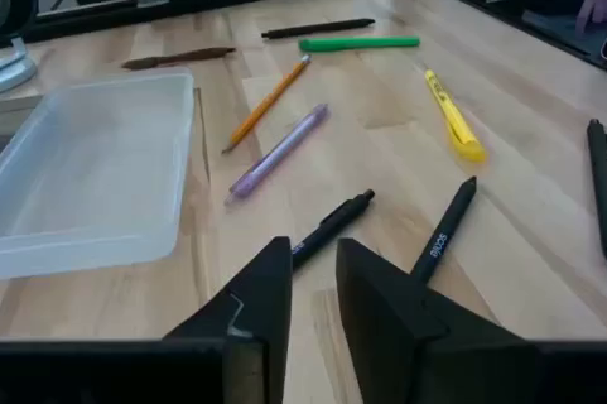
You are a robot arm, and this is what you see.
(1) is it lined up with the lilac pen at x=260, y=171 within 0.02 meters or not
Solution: no
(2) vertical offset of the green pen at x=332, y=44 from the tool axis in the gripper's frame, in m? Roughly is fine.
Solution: up by 0.04 meters
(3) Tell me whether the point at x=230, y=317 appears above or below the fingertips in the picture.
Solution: below
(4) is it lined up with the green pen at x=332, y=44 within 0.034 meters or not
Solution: no
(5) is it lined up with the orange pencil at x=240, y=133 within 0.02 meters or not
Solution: no
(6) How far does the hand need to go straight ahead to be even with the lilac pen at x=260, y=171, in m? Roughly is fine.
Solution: 0.20 meters
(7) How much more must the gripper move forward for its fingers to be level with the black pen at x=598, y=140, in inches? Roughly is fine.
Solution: 7 inches
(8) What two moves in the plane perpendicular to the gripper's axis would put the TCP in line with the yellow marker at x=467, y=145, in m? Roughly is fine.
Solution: right by 0.13 meters, down by 0.02 meters
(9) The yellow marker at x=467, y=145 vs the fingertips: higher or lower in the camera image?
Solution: higher
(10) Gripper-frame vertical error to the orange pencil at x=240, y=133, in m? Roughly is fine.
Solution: down by 0.03 meters
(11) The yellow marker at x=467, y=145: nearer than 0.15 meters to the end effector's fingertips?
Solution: no
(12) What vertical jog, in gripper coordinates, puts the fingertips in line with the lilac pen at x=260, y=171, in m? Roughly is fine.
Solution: down by 0.04 meters
